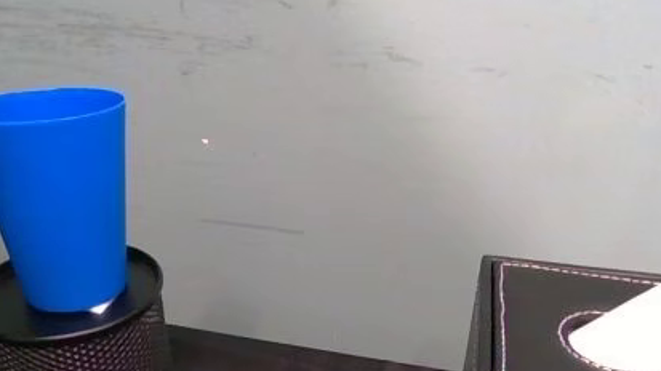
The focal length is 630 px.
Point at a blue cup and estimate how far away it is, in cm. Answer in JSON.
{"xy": [45, 147], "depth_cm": 21.9}
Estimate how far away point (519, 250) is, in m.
0.60
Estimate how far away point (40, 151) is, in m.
0.22
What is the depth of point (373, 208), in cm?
63.2
